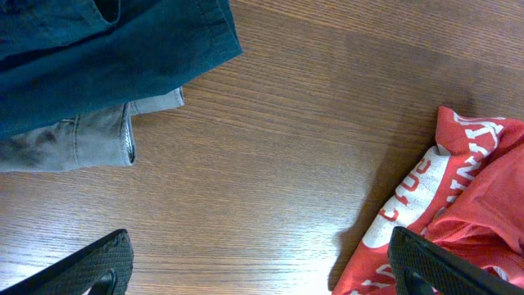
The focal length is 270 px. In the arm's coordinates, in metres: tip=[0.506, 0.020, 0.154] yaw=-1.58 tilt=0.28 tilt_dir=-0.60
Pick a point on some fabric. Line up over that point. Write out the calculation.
Fabric: at (88, 140)
Where the gripper would land: (234, 146)
Gap right in the image ~ -0.105 m
Gap up in the image ~ 0.017 m
Image right, in the arm's axes = (cos(yaw), sin(yaw)) = (cos(-1.58), sin(-1.58)) = (-0.009, -1.000)
Image up, in the arm's axes = (-sin(yaw), cos(yaw)) = (1.000, -0.009)
Move = gap right * image right + gap up * image up = -0.105 * (-0.009, -1.000) + 0.017 * (1.000, -0.009) = (0.018, 0.105) m
New position = tip + move = (0.506, 0.020) + (0.018, 0.105) = (0.524, 0.125) m
Distance to move = sqrt(0.018**2 + 0.105**2) = 0.107 m
Lined up before the move (within 0.02 m)? 0.107 >= 0.02, so no
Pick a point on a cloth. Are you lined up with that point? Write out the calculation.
Cloth: at (455, 201)
Where the gripper would land: (234, 146)
Gap right in the image ~ 0.207 m
Gap up in the image ~ -0.050 m
Image right, in the arm's axes = (cos(yaw), sin(yaw)) = (cos(-1.58), sin(-1.58)) = (-0.009, -1.000)
Image up, in the arm's axes = (-sin(yaw), cos(yaw)) = (1.000, -0.009)
Move = gap right * image right + gap up * image up = 0.207 * (-0.009, -1.000) + (-0.050) * (1.000, -0.009) = (-0.052, -0.207) m
New position = tip + move = (0.506, 0.020) + (-0.052, -0.207) = (0.454, -0.187) m
Distance to move = sqrt((-0.052)**2 + (-0.207)**2) = 0.213 m
Lined up (within 0.02 m)? 0.213 >= 0.02, so no
